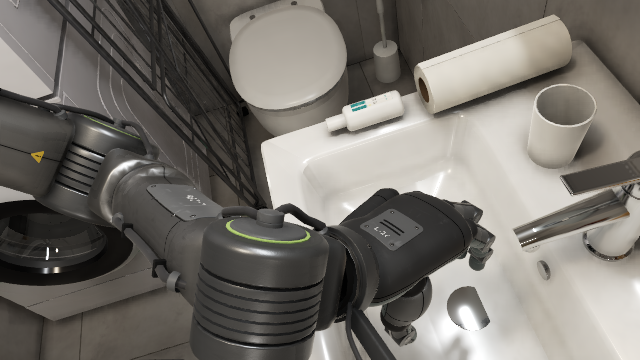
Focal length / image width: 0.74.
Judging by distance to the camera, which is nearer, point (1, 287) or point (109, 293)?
point (1, 287)

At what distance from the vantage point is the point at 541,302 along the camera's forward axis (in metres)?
0.594

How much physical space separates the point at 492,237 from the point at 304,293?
0.241m

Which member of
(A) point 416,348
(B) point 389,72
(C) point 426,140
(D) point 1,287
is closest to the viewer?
(A) point 416,348

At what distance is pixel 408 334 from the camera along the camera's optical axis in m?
0.427

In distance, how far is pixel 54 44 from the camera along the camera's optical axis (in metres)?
0.968

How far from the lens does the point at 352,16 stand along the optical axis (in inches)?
71.91

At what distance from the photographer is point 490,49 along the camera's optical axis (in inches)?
25.39

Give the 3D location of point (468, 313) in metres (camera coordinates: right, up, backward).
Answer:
(0.193, -0.174, -0.623)

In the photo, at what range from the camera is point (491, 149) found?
64.8 cm

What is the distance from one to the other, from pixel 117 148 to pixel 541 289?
514mm

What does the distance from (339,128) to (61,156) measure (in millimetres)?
367

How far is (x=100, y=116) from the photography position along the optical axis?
500 millimetres

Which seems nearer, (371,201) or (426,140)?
(371,201)

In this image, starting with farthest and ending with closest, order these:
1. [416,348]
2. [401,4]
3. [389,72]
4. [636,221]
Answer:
[389,72], [401,4], [416,348], [636,221]

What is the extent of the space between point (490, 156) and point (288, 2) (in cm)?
123.9

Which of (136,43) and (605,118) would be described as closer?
(605,118)

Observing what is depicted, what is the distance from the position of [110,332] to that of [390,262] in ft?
4.920

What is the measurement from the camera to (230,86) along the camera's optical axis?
196.0 cm

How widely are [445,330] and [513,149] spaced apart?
0.833ft

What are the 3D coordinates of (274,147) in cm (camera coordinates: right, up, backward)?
(-6.9, 4.9, -72.2)

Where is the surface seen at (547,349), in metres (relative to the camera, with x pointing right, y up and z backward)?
(0.274, -0.204, -0.577)

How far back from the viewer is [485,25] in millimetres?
1057
